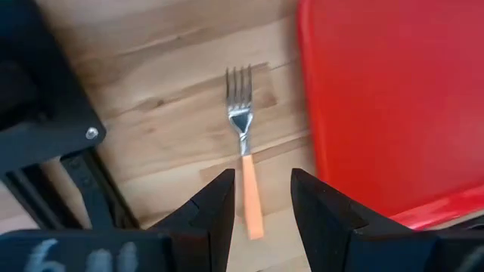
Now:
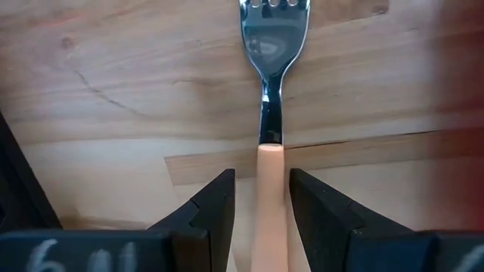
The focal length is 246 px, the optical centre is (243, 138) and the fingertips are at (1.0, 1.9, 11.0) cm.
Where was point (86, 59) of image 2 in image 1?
[161, 135]
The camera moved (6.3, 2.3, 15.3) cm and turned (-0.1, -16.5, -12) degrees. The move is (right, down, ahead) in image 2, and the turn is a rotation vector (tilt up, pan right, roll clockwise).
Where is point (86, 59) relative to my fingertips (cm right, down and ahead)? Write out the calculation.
In image 1: (161, 135)
Lens distortion: small
Corrected for the turn = (161, 135) rotated by (0.1, 16.5, 12) degrees = (236, 126)
Parallax in x = 236 - 86 = 150 px
Pixels from centre = 236 - 243 = -7 px
Depth = (focal length * move right - pixels from centre * move ahead) / parallax = (246 * 6.3 - (-7) * 15.3) / 150 = (1549.8 - (-107.1)) / 150 = 1656.9 / 150 = 11.0 cm
Right of the camera = (x - centre x) * depth / focal length = (86 - 243) * 11.0 / 246 = -7.0 cm
Down from the camera = (y - centre y) * depth / focal length = (59 - 138) * 11.0 / 246 = -3.5 cm
From the fingertips = (right, down, depth) - fingertips = (-7.0, -3.5, 11.0) - (1.0, 1.9, 11.0) = (-8.0, -5.4, 0.0) cm
Between the fingers? no
